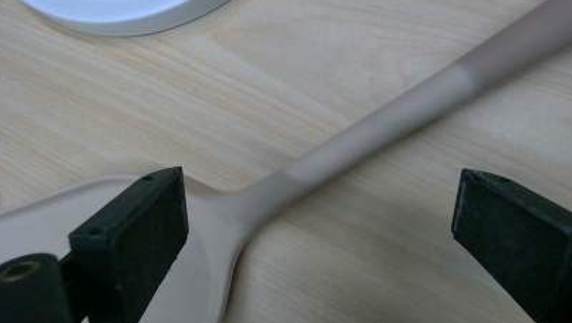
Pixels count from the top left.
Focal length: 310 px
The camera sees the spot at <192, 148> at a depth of fourteen centimetres.
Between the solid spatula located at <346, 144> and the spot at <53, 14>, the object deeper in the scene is the spot at <53, 14>.
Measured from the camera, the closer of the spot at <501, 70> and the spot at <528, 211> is the spot at <528, 211>.
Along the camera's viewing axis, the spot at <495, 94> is twelve centimetres out.
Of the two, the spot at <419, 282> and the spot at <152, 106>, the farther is the spot at <152, 106>.
